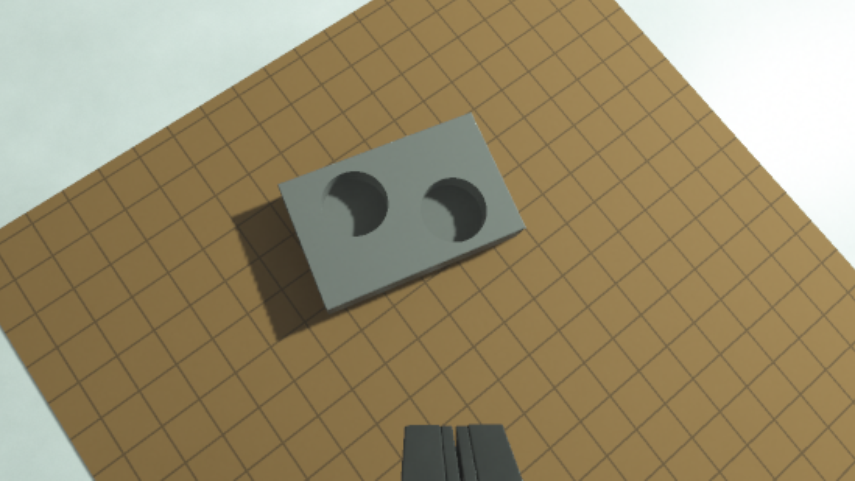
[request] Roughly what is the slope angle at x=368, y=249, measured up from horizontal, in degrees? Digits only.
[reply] 0
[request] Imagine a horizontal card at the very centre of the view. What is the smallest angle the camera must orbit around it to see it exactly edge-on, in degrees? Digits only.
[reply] 77
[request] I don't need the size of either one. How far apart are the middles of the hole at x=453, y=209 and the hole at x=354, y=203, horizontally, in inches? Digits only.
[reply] 2
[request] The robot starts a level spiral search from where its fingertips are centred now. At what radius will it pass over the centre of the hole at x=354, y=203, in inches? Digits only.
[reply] 4
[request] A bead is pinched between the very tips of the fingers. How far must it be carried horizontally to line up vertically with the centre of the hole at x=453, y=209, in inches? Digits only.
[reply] 4
